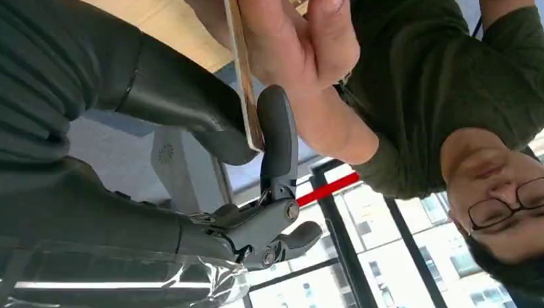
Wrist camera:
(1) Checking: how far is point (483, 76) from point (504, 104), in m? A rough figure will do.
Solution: 0.06 metres.
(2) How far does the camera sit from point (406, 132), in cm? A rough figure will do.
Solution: 59 centimetres.
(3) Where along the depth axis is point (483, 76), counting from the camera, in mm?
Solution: 542 millimetres.
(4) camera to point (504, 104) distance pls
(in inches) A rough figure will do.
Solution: 20 inches.
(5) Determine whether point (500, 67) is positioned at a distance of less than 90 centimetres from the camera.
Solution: Yes.
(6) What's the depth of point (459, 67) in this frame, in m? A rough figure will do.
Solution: 0.56 metres.
